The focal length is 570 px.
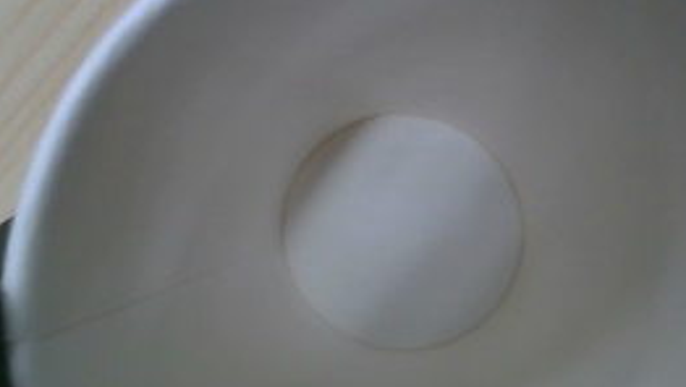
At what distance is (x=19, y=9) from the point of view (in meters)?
0.155

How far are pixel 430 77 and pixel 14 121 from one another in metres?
0.122

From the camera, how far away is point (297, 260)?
0.138 metres

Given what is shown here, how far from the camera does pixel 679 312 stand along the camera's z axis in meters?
0.073

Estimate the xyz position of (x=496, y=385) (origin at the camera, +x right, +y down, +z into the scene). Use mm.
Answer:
(24, 31, 94)

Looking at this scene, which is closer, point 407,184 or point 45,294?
point 45,294

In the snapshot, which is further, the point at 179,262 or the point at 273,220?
the point at 273,220

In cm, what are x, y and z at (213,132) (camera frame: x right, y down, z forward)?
(-2.0, -0.9, 8.4)

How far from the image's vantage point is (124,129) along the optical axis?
2.65 inches

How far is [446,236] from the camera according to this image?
0.137 m

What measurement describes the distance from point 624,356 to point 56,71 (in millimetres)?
152

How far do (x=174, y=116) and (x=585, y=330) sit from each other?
67 millimetres

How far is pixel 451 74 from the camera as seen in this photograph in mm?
96

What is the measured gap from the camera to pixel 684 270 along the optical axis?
7.3 cm

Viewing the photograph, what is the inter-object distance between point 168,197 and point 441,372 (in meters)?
0.058

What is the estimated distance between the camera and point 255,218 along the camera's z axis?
0.115 meters

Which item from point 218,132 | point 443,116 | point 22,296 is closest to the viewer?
point 22,296

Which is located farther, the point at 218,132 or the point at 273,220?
the point at 273,220

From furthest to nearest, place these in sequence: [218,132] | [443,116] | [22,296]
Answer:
[443,116] → [218,132] → [22,296]

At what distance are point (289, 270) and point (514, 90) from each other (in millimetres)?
68

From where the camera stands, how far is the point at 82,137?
0.204ft

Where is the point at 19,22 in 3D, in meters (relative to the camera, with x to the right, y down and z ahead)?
(-0.093, -0.049, 0.155)

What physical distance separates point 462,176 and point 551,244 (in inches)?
1.38
